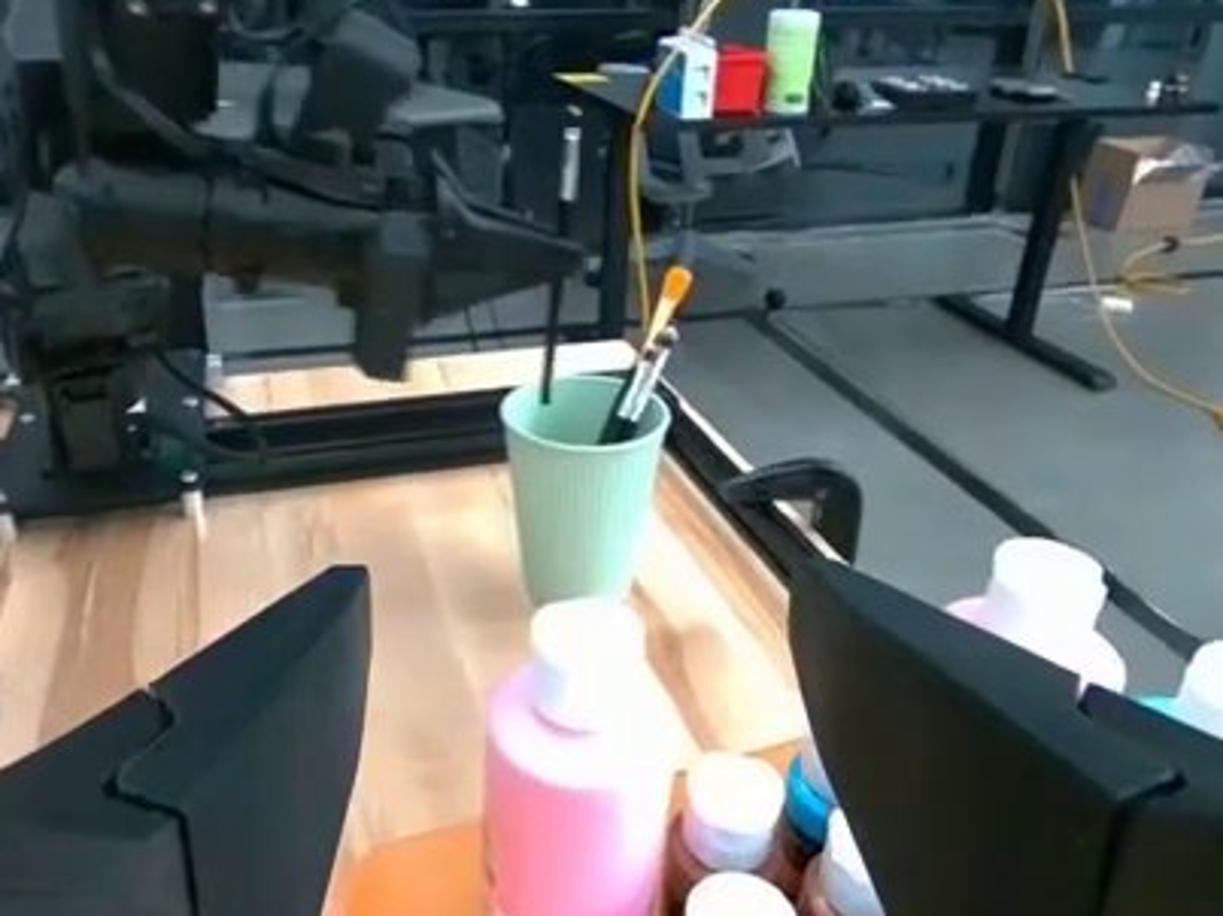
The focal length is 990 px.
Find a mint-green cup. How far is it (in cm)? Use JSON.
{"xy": [584, 483], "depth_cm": 46.1}
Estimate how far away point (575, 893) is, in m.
0.250
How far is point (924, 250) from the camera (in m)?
3.932
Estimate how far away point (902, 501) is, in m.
2.240
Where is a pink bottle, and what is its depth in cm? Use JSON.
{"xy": [578, 735], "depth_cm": 23.8}
